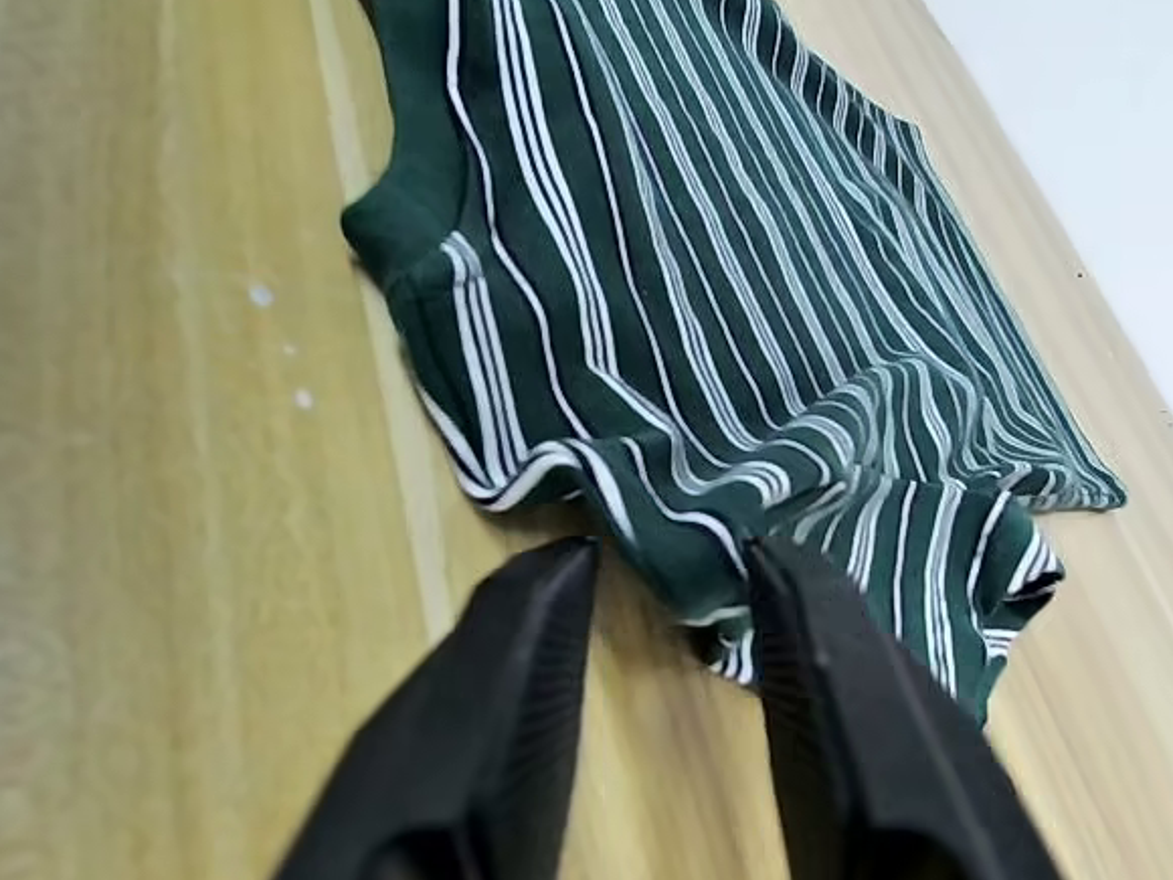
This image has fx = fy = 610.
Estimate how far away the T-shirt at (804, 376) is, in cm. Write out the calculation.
Actual size ~ 24.6 cm
Edge pixels: (389, 85), (1051, 550)
Size in the image = sqrt((1051 - 389)**2 + (550 - 85)**2) = 809 px
Distance from the camera = focal length * actual size / size in the image = 610 * 24.6 / 809 = 18.5 cm
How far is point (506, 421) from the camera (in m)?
0.126
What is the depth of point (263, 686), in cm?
9.4
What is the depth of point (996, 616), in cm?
20.4
